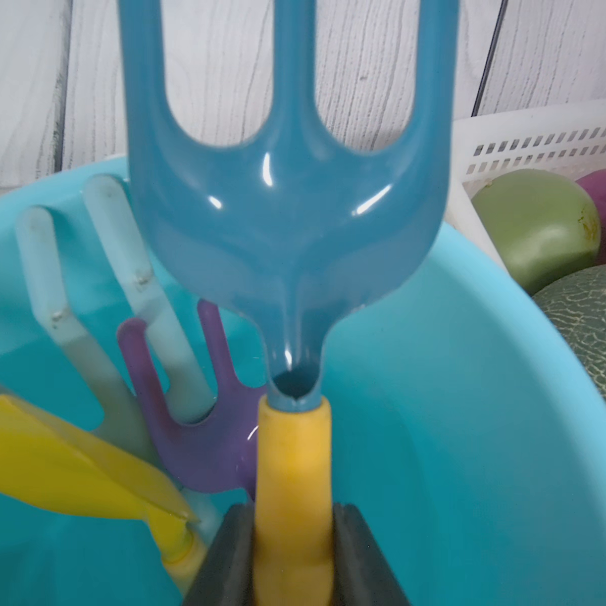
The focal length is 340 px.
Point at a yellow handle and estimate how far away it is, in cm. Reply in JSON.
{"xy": [293, 497], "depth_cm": 7.6}
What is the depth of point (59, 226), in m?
0.11
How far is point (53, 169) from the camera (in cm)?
33.8
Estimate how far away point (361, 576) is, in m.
0.06
